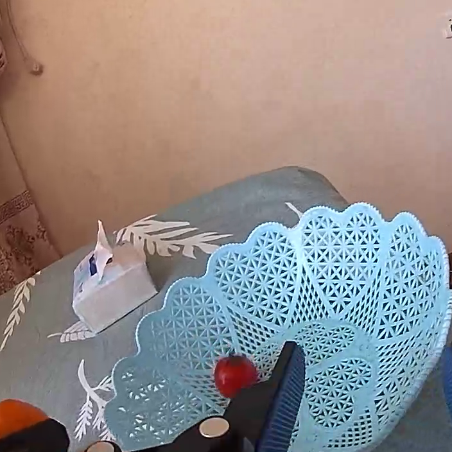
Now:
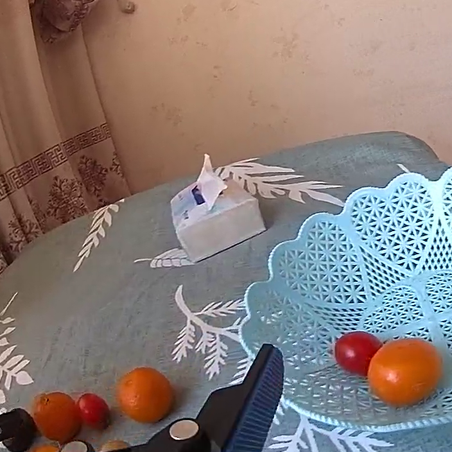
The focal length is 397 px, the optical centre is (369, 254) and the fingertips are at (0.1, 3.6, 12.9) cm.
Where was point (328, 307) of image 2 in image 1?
[199, 375]
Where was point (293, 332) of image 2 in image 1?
[162, 405]
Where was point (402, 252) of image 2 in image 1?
[269, 306]
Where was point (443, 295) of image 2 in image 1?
[308, 349]
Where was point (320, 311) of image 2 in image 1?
[191, 380]
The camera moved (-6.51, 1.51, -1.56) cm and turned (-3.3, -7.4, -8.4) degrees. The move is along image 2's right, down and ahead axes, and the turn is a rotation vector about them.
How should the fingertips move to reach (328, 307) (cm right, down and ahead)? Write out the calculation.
Same point in image 1: (199, 375)
Lens distortion: too large to triangulate
Estimated depth ≈ 27.9 cm
Right of the camera = (x − centre x) × depth ÷ focal length = (328 − 369) × 27.9 ÷ 397 = -2.9 cm
Down from the camera = (y − centre y) × depth ÷ focal length = (307 − 254) × 27.9 ÷ 397 = 3.7 cm
From the fingertips = (right, down, depth) − fingertips = (-2.9, 3.7, 27.9) − (0.1, 3.6, 12.9) = (-3.0, 0.1, 15.0) cm
If I closed now, would that point be between the fingertips? no
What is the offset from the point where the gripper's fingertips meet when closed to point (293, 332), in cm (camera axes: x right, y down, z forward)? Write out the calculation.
Same point in image 1: (162, 405)
Lens distortion: too large to triangulate
Estimated depth ≈ 25.0 cm
Right of the camera ≈ -4.9 cm
Down from the camera ≈ 5.1 cm
From the fingertips = (right, down, depth) − fingertips = (-4.9, 5.1, 25.0) − (0.1, 3.6, 12.9) = (-5.0, 1.5, 12.1) cm
If I closed now, would that point be between the fingertips? no
